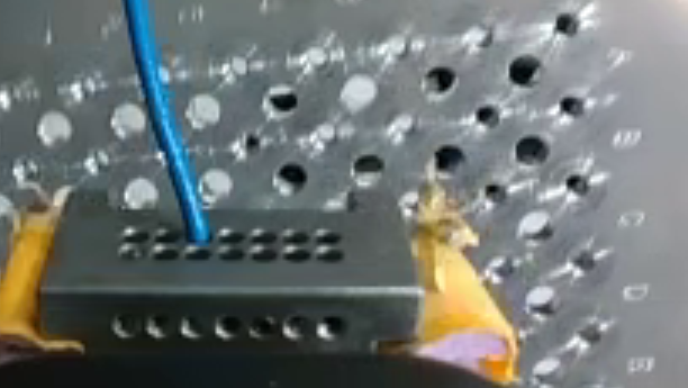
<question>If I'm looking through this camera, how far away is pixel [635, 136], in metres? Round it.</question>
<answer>~0.26 metres</answer>
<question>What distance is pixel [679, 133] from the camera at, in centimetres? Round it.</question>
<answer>~26 centimetres</answer>
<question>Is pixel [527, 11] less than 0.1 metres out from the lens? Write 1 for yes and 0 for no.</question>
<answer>0</answer>
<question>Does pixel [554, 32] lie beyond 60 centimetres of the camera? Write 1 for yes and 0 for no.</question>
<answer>0</answer>
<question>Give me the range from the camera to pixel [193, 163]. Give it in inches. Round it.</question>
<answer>~10 inches</answer>
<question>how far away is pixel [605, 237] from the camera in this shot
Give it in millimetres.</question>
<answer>~263 millimetres</answer>
